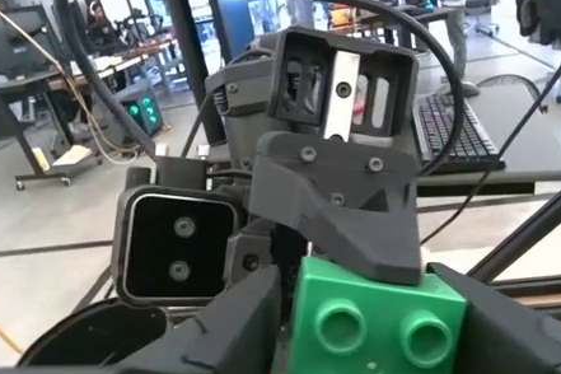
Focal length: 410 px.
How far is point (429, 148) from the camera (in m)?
0.856
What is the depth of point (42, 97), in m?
3.933
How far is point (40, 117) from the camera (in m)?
4.092
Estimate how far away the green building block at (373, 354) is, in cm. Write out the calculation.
Real size ≈ 3.3 cm
Edges: (291, 342), (452, 366)
Size in pixels = √((452 − 291)² + (366 − 342)²) = 163 px
Depth = focal length × real size / size in pixels = 410 × 3.3 / 163 = 8.3 cm
